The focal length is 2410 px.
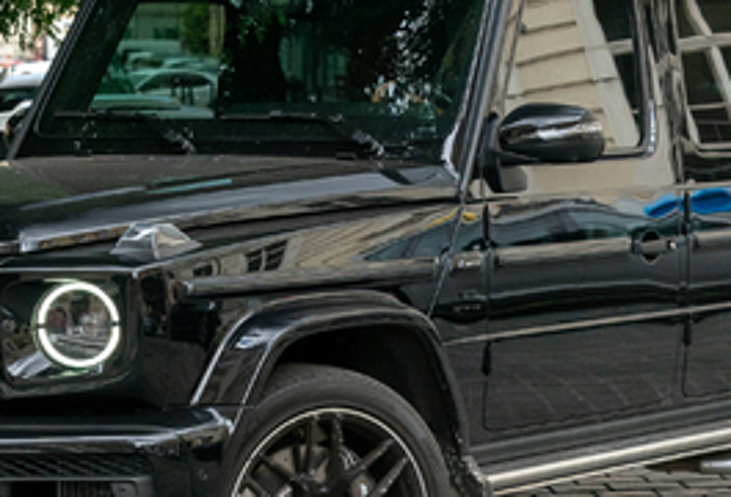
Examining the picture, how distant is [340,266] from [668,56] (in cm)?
176

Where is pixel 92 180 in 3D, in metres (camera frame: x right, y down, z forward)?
(-0.73, -0.18, 6.47)

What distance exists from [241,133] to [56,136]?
74 cm

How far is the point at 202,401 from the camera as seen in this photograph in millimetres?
5888

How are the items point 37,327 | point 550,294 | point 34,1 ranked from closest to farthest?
point 37,327 < point 550,294 < point 34,1

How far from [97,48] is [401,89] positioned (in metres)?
1.21

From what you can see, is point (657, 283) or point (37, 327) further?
point (657, 283)

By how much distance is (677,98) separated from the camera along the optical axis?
7.54 m

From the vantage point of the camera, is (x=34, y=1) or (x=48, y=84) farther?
(x=34, y=1)

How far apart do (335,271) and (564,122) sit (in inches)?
33.8

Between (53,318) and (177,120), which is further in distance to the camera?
(177,120)

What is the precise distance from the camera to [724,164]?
767 cm

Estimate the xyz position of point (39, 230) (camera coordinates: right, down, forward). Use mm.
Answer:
(-793, -43, 5897)

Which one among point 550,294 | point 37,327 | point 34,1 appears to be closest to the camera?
point 37,327

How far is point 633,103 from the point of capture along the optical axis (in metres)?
7.36

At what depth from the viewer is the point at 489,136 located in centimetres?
677

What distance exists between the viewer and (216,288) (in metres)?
5.92

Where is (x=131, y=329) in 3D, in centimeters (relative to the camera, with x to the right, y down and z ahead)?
(-56, 20, 580)

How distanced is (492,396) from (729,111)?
155 centimetres

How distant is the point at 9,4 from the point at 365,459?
9043 mm

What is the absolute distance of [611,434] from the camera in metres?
7.22

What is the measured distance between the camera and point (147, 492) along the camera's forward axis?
5.77 metres

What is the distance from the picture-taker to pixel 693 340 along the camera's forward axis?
756 centimetres
